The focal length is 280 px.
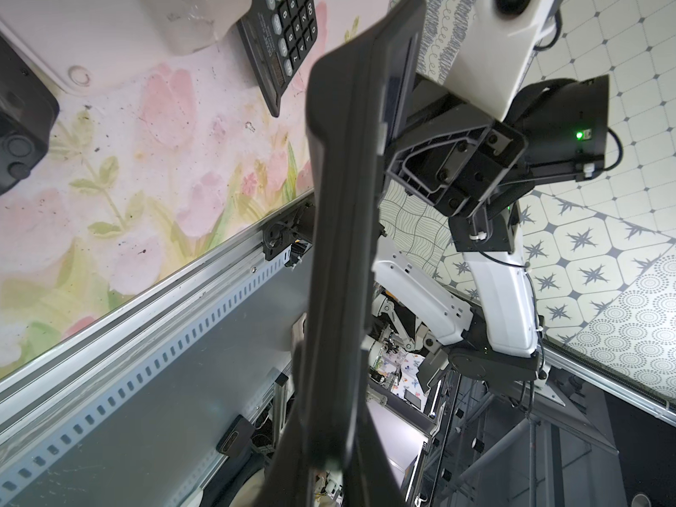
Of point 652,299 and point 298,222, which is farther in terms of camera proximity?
point 652,299

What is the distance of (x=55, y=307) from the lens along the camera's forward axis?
0.231 m

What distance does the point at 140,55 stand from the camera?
0.692ft

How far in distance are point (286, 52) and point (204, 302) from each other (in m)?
0.311

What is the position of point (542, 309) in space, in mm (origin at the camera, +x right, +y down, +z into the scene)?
(489, 124, 708)

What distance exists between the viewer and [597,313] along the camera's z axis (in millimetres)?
651

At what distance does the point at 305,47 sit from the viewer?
1.110 feet

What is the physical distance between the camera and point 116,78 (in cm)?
20.3

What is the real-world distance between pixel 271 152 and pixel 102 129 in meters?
0.207

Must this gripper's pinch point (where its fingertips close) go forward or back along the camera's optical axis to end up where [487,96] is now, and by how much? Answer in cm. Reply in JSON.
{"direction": "forward", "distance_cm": 10.0}

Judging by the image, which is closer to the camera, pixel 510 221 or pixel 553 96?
pixel 553 96

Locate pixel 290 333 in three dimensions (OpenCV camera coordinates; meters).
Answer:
(-0.126, 0.191, 0.734)

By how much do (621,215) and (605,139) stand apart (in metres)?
0.454

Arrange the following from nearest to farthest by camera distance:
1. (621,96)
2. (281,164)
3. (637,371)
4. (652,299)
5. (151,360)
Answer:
(151,360) < (281,164) < (621,96) < (652,299) < (637,371)

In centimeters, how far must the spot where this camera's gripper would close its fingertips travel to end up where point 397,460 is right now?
86.3

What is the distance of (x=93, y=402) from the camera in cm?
29.8

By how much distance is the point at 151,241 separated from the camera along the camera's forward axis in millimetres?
284

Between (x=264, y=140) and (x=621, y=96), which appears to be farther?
(x=621, y=96)

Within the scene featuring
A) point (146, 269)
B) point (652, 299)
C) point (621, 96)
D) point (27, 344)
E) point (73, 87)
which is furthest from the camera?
point (652, 299)

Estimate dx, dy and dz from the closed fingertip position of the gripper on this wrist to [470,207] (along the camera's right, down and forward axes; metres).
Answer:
(0.105, -0.082, 0.126)

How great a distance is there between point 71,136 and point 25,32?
0.190ft

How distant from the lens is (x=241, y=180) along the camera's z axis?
1.195 feet

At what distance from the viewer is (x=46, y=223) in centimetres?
20.3

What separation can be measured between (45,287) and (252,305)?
306 millimetres

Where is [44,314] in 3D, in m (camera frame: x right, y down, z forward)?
(-0.242, 0.047, 0.226)

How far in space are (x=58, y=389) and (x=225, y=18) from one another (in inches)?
13.32

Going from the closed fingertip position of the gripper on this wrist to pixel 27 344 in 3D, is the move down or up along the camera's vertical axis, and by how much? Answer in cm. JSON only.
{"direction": "down", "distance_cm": 2.1}
